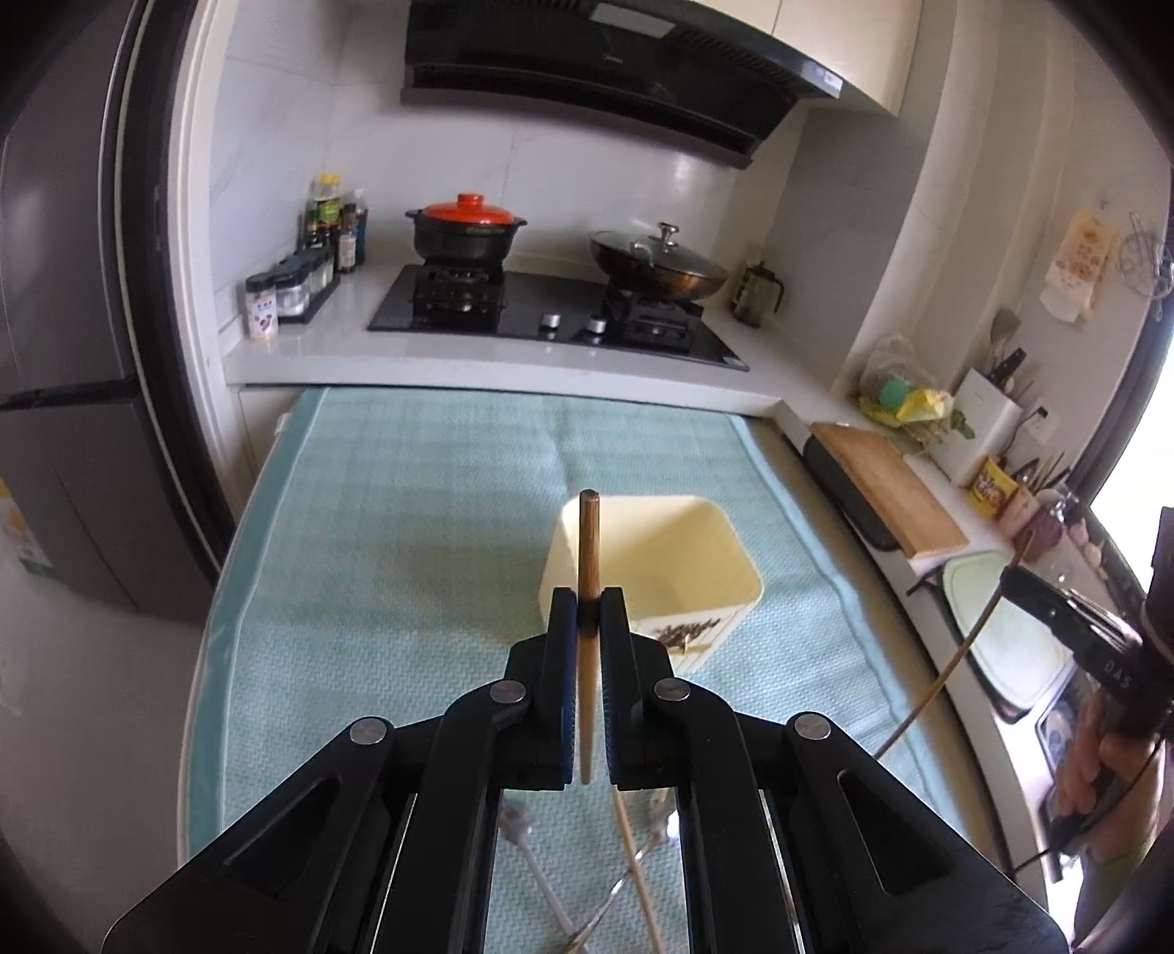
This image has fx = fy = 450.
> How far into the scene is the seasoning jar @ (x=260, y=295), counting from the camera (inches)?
Maybe 21.9 inches.
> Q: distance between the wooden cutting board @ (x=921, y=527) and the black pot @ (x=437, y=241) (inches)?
~39.3 inches
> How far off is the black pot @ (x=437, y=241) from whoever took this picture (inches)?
Depth: 29.5 inches.
